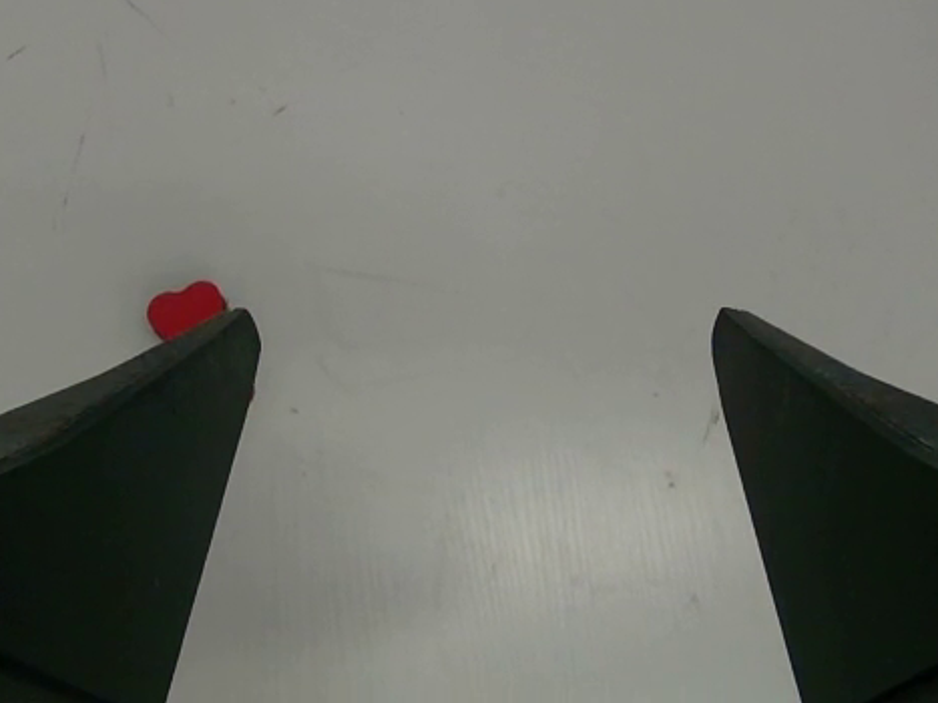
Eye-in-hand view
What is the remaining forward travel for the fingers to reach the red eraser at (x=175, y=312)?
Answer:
Looks like 14.6 cm.
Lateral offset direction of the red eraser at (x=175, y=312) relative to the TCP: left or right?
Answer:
The answer is left.
